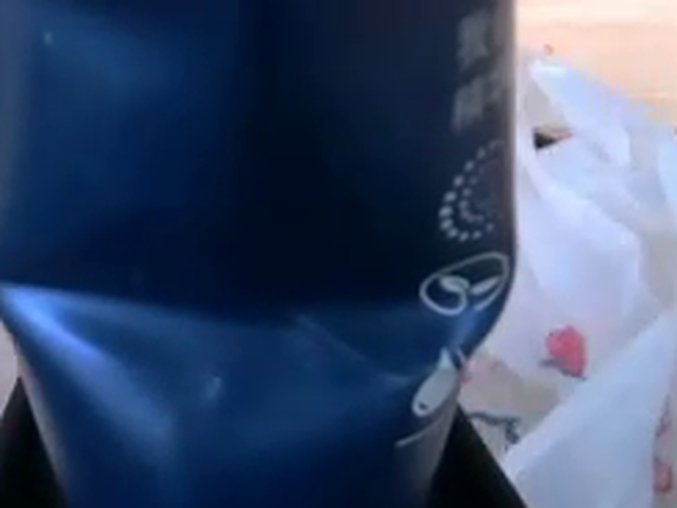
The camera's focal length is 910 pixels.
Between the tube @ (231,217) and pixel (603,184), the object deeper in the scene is pixel (603,184).
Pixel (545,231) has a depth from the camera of 34.8cm.
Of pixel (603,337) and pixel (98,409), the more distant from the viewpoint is pixel (603,337).
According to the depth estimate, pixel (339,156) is 5.0cm from the camera.
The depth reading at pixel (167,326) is 5.3cm.
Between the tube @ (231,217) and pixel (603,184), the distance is 30.3cm.
